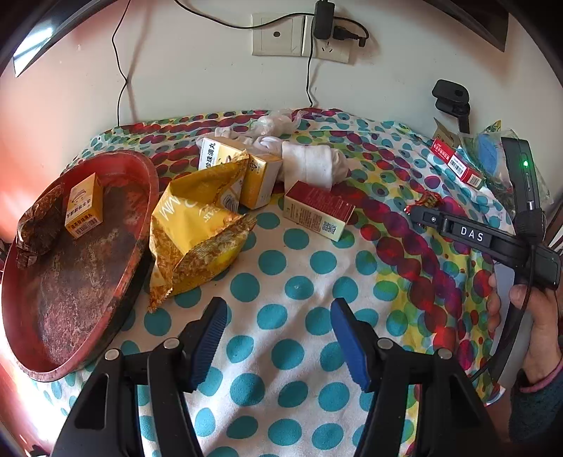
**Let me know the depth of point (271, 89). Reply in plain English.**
It's 327 millimeters away.

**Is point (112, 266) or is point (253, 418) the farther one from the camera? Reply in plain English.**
Point (112, 266) lies farther out.

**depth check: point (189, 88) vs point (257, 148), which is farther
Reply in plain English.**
Point (189, 88) is the farther one.

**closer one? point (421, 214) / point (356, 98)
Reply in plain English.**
That would be point (421, 214).

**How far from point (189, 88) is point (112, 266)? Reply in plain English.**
It comes to 343 millimeters.

